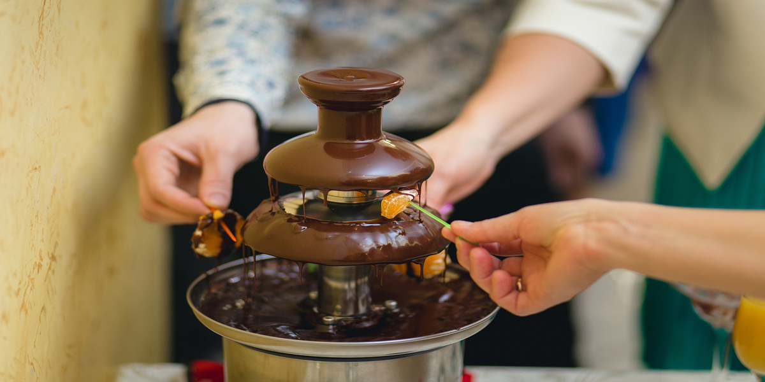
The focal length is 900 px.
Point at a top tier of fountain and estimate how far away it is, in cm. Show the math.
Location: (349, 137)
Edges: (266, 156), (422, 149)
Span in the image = sqrt((422 - 266)**2 + (156 - 149)**2) = 156 px
Real span ~ 13.8 cm
Depth = focal length * real span / span in the image = 900 * 13.8 / 156 = 79.6 cm
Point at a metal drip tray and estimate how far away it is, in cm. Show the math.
Location: (317, 344)
Edges: (190, 305), (482, 328)
Span in the image = sqrt((482 - 190)**2 + (328 - 305)**2) = 293 px
Real span ~ 25.4 cm
Depth = focal length * real span / span in the image = 900 * 25.4 / 293 = 78.0 cm
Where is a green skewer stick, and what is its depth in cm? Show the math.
Location: (438, 220)
Edges: (409, 202), (479, 244)
Span in the image = sqrt((479 - 409)**2 + (244 - 202)**2) = 82 px
Real span ~ 7.7 cm
Depth = focal length * real span / span in the image = 900 * 7.7 / 82 = 84.5 cm
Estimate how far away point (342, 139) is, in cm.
80.2
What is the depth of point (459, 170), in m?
1.13
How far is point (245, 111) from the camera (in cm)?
114.3
